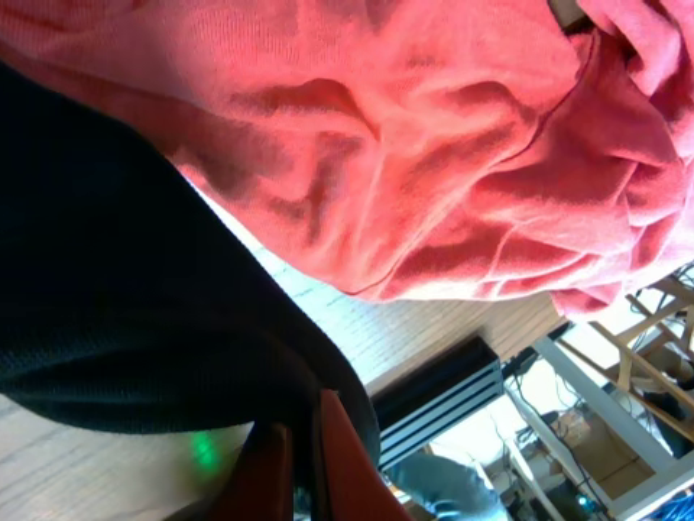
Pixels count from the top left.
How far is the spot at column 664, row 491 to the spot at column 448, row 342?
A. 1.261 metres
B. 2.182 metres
A
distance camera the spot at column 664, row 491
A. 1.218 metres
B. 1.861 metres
A
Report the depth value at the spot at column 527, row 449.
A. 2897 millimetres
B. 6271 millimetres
A
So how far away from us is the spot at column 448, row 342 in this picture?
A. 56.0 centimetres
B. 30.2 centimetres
B
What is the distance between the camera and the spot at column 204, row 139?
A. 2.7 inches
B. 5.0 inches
B
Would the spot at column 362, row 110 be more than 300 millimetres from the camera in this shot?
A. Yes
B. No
B
